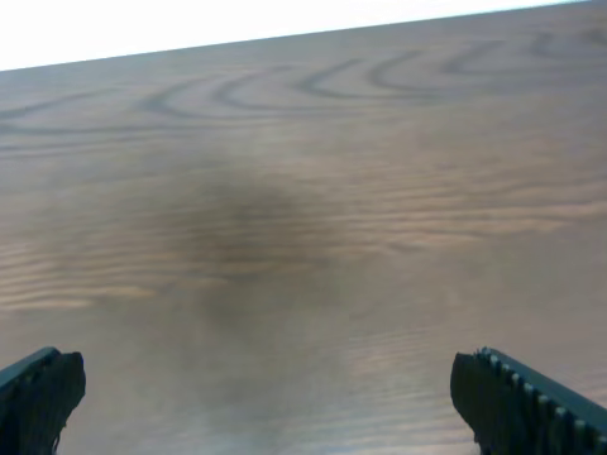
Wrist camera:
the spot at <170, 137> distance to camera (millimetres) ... 484
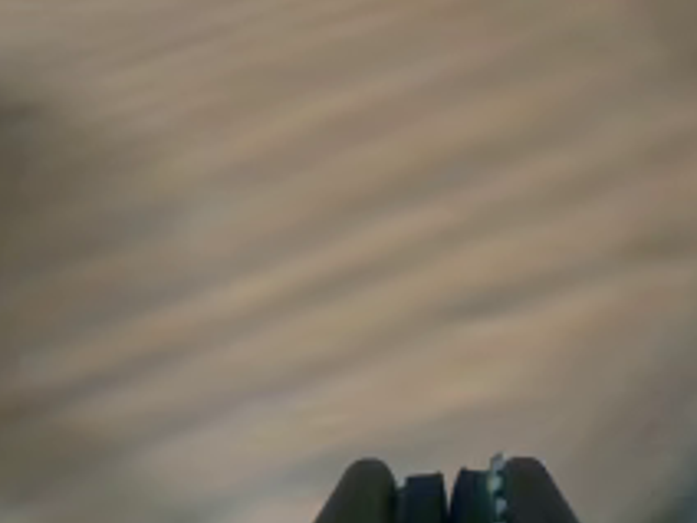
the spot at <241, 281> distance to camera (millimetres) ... 200
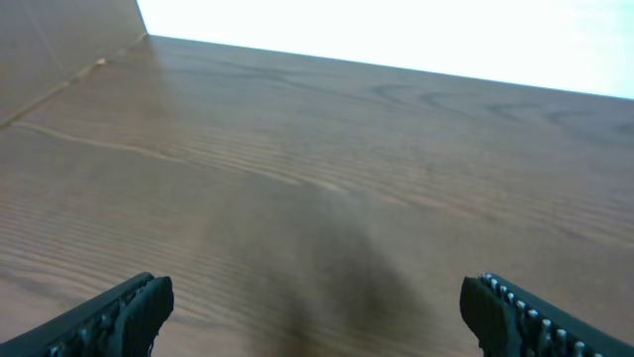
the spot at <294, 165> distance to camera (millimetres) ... 430
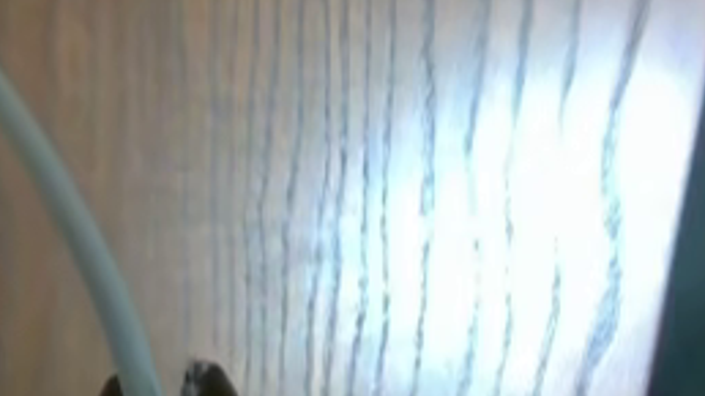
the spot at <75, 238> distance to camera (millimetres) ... 236
